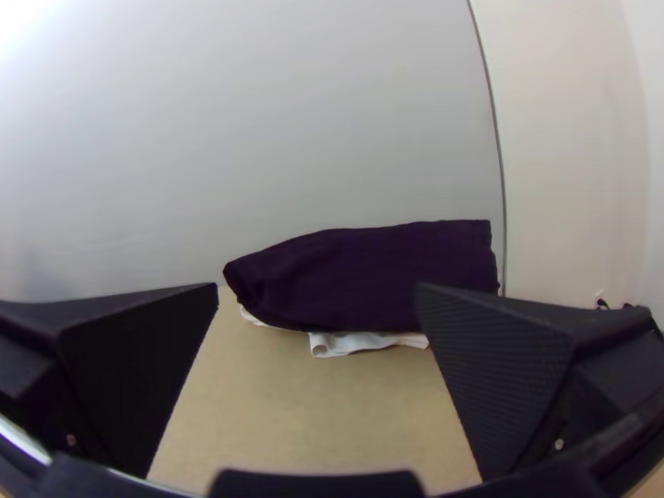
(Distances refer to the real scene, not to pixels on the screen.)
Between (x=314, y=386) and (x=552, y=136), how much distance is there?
2.260 ft

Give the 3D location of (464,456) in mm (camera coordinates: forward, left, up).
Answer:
(174, -93, -150)

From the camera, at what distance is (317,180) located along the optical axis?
65.3cm

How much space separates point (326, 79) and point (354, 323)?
0.515 m

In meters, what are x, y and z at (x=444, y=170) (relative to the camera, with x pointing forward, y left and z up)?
(0.683, -0.260, 0.176)

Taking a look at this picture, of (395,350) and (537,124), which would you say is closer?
(395,350)

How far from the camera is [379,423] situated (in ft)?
0.744

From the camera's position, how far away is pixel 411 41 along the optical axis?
0.589m

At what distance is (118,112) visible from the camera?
547 millimetres

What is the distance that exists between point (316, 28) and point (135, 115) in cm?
44.8

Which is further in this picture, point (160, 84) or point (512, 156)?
point (512, 156)

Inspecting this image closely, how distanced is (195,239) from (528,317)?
2.257 ft

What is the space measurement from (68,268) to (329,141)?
0.752 metres

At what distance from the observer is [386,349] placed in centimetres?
32.0

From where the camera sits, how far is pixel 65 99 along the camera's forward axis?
508 mm

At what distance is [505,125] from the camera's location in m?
0.672

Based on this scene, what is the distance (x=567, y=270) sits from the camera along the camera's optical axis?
608 millimetres

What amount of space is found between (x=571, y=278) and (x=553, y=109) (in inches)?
15.48

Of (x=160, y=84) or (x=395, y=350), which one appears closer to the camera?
(x=395, y=350)

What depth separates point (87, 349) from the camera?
4.5 centimetres

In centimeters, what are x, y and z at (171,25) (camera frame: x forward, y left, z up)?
(50.6, 36.0, 48.9)
